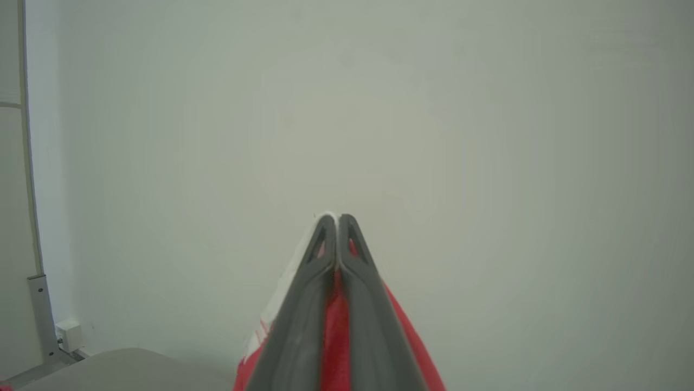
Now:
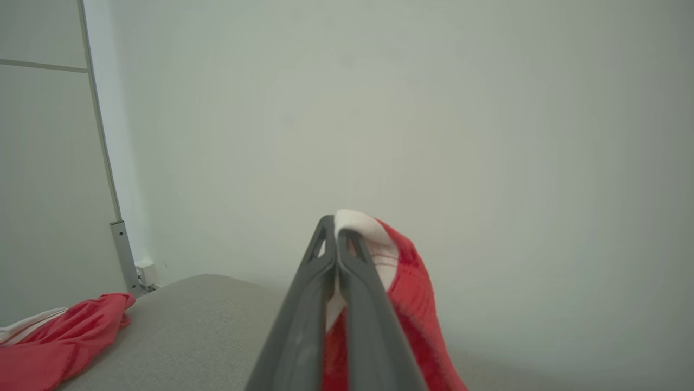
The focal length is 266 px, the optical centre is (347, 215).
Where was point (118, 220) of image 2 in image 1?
[38, 274]
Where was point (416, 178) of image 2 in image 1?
[376, 240]
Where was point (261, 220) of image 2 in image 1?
[201, 281]
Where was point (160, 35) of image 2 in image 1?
[103, 74]
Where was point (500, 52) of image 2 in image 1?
[459, 111]
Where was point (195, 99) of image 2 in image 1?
[135, 143]
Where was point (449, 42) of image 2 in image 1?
[406, 98]
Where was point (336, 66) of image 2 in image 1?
[289, 117]
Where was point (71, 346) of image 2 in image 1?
out of view
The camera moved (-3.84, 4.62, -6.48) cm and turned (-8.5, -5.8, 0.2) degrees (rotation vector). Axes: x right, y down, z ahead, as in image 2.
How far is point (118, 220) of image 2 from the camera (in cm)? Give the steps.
Same point in image 1: (38, 274)
Lens distortion: too large to triangulate
Estimated depth ≈ 97.9 cm
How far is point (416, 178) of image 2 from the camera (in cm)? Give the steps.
Same point in image 1: (376, 240)
Lens distortion: small
With the camera's turn undone = (376, 240) rotated by (8.5, 5.8, -0.2) degrees = (404, 200)
Disparity in y = 200 − 178 = 22 px
Pixels from centre = 200 − 215 = -15 px
Depth = (focal length × move down − pixels from centre × move ahead) ÷ disparity = (266 × 4.62 − (-15) × (-6.48)) ÷ 22 = (1228.92 − 97.2) ÷ 22 = 1131.72 ÷ 22 = 51.4 cm
